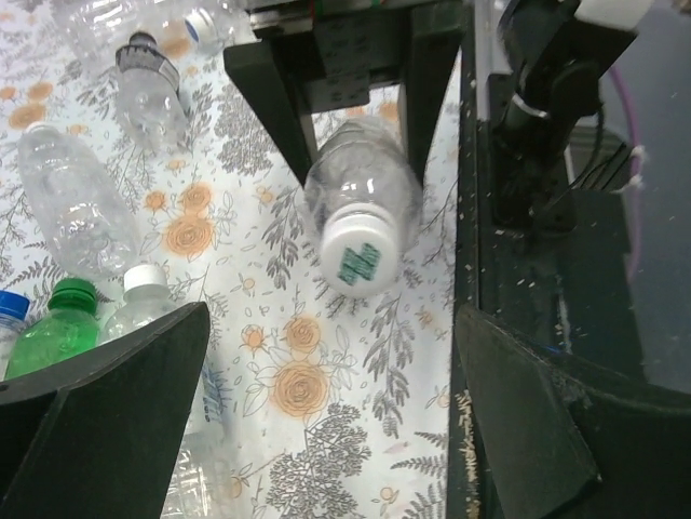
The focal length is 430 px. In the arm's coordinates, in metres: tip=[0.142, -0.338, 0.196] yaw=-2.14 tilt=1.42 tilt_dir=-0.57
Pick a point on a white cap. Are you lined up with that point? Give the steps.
White cap: at (361, 248)
Spot straight below the gripper: (344, 418)
Gap right in the image ≈ 0.011 m
Gap up in the image ≈ 0.020 m
Image right, in the arm's axes = (cos(yaw), sin(yaw)) = (cos(-2.14), sin(-2.14)) = (-0.539, -0.842)
Image up, in the arm's axes = (-sin(yaw), cos(yaw)) = (0.842, -0.539)
Move = gap right × image right + gap up × image up = 0.011 × (-0.539, -0.842) + 0.020 × (0.842, -0.539) = (0.011, -0.020) m
New position = tip + move = (0.142, -0.338) + (0.011, -0.020) = (0.153, -0.358) m
Distance to move = √(0.011² + (-0.020)²) = 0.023 m
Lined up (within 0.02 m)? 0.023 ≥ 0.02, so no
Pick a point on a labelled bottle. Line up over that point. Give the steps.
Labelled bottle: at (152, 116)
Spot straight below the gripper: (344, 418)
Gap right in the image ≈ -0.177 m
Gap up in the image ≈ 0.260 m
Image right, in the arm's axes = (cos(yaw), sin(yaw)) = (cos(-2.14), sin(-2.14)) = (-0.539, -0.842)
Image up, in the arm's axes = (-sin(yaw), cos(yaw)) = (0.842, -0.539)
Move = gap right × image right + gap up × image up = -0.177 × (-0.539, -0.842) + 0.260 × (0.842, -0.539) = (0.314, 0.009) m
New position = tip + move = (0.142, -0.338) + (0.314, 0.009) = (0.456, -0.329) m
Distance to move = √(0.314² + 0.009²) = 0.314 m
Lined up to begin with (within 0.02 m)? 0.314 ≥ 0.02, so no
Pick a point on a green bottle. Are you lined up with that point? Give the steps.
Green bottle: at (66, 334)
Spot straight below the gripper: (344, 418)
Gap right in the image ≈ -0.192 m
Gap up in the image ≈ 0.047 m
Image right, in the arm's axes = (cos(yaw), sin(yaw)) = (cos(-2.14), sin(-2.14)) = (-0.539, -0.842)
Image up, in the arm's axes = (-sin(yaw), cos(yaw)) = (0.842, -0.539)
Move = gap right × image right + gap up × image up = -0.192 × (-0.539, -0.842) + 0.047 × (0.842, -0.539) = (0.143, 0.136) m
New position = tip + move = (0.142, -0.338) + (0.143, 0.136) = (0.285, -0.202) m
Distance to move = √(0.143² + 0.136²) = 0.197 m
Lined up (within 0.02 m)? 0.197 ≥ 0.02, so no
